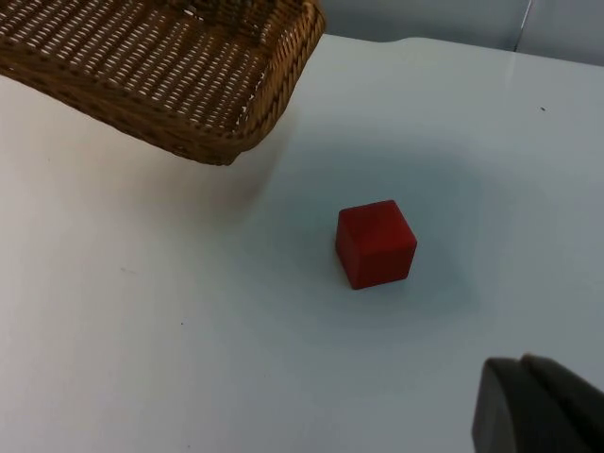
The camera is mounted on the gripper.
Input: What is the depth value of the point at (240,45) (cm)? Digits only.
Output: 55.9
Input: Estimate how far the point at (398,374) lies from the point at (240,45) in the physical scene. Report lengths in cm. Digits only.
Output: 34.2
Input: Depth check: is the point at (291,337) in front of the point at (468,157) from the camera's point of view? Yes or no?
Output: Yes
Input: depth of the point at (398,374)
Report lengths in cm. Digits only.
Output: 43.3
